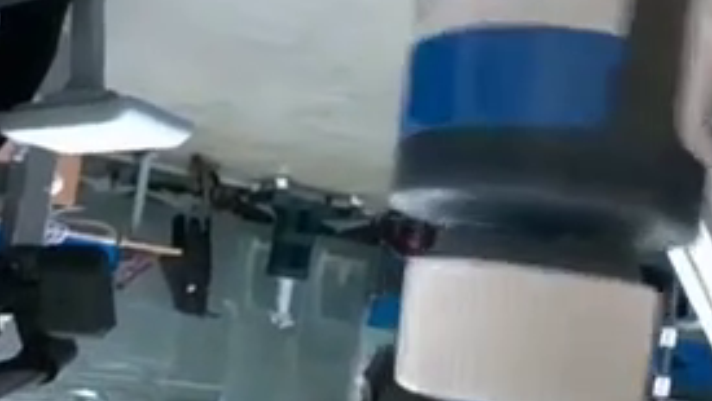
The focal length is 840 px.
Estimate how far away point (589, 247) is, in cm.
7.9
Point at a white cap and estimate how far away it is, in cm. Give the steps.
Position in the image: (524, 335)
Edges: (398, 323), (650, 357)
Span in pixels = sqrt((650 - 398)**2 + (357 - 323)**2) = 254 px
Actual span ~ 2.5 cm
Distance = focal length * actual span / span in pixels = 840 * 2.5 / 254 = 8.3 cm
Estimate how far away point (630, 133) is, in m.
0.07
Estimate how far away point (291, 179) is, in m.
5.18
